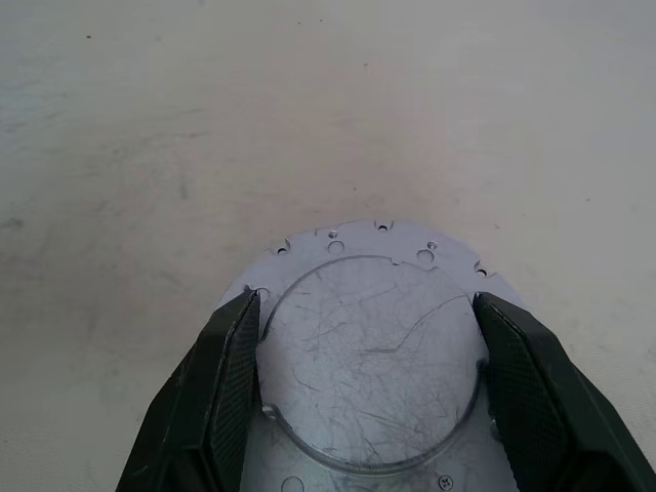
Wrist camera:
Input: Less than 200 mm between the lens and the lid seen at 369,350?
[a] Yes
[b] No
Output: [a] Yes
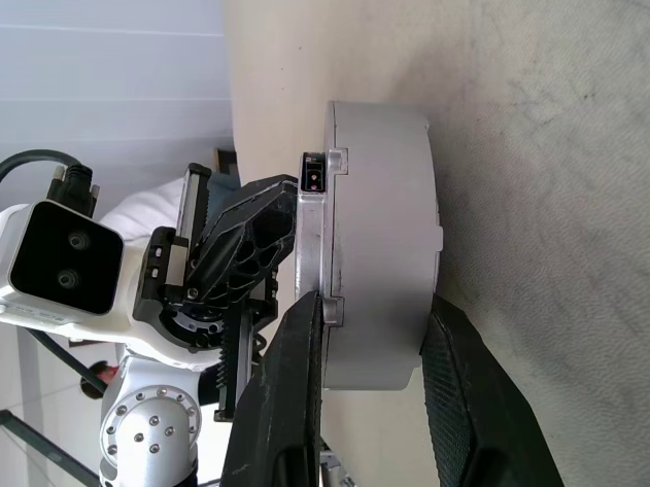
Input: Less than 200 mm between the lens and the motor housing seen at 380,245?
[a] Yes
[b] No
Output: [a] Yes
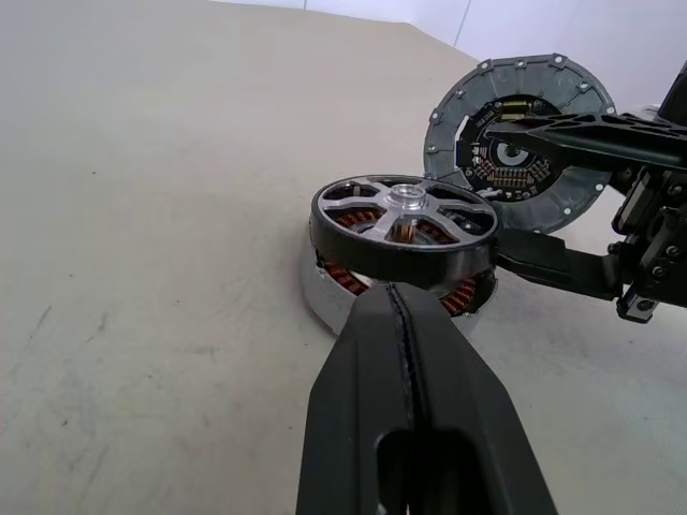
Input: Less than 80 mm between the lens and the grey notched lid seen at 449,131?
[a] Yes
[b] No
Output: [b] No
